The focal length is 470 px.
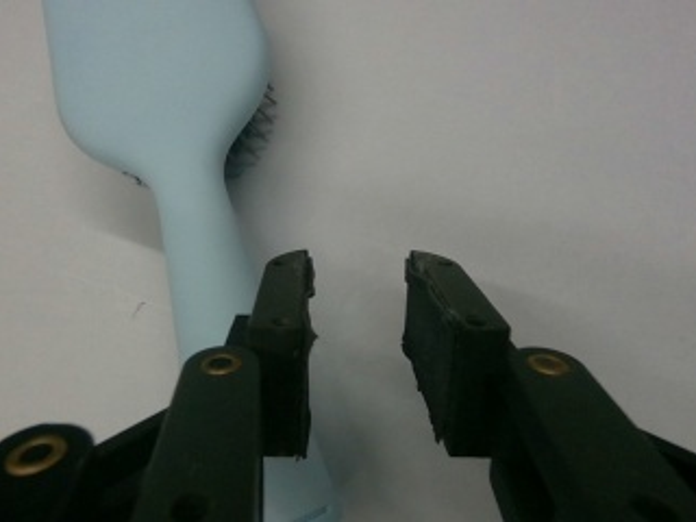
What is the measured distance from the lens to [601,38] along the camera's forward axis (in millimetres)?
169

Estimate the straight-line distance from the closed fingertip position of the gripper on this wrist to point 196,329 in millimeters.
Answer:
41

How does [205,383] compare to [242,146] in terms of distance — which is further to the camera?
[242,146]

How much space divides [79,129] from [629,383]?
16.8cm

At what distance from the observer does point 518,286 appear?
0.136 metres

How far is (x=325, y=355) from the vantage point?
0.135m

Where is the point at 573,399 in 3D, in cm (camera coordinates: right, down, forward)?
(3.0, 1.8, 6.4)

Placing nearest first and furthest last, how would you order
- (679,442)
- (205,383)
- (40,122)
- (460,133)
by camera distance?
1. (205,383)
2. (679,442)
3. (460,133)
4. (40,122)

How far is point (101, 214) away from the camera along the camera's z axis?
0.545 feet

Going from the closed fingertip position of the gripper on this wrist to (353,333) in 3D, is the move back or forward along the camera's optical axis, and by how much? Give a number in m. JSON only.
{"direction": "forward", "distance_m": 0.024}

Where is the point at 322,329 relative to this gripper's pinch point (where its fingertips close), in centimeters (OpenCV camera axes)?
(-0.9, 1.4, 2.6)

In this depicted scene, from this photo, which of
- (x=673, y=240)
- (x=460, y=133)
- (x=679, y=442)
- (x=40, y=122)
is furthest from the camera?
(x=40, y=122)

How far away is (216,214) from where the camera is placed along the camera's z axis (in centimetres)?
12.7

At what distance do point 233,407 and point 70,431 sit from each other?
2.1cm

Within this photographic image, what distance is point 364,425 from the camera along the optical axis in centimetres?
12.6

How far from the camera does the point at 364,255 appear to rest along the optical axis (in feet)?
0.480

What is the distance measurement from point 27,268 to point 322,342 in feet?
0.365

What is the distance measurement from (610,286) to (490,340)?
7.8 cm

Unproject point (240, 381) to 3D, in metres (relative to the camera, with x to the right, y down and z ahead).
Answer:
(-0.015, 0.017, 0.064)

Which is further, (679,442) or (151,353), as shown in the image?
(151,353)

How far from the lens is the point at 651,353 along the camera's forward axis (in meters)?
0.125

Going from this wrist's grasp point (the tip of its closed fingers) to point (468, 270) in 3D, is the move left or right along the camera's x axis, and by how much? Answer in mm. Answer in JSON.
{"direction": "right", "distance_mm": 33}

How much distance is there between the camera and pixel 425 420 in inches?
4.91

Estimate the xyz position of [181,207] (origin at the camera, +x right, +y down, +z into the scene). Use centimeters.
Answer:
(-4.6, -1.5, 12.7)

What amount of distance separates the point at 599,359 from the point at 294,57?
14.9 centimetres

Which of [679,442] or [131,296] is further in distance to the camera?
[131,296]

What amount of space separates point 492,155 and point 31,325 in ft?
0.532
